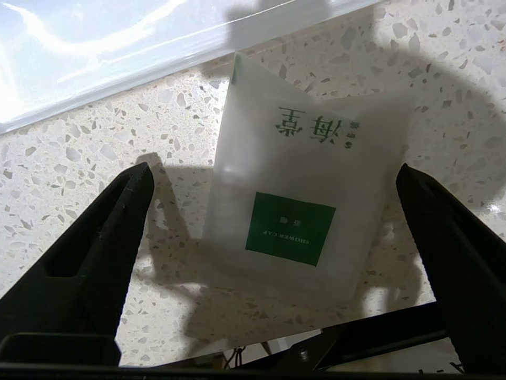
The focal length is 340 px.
[request] Give a pixel on the speckled counter, and its distance along the optical axis in centimetres.
[reply] (16,211), 14.5 centimetres
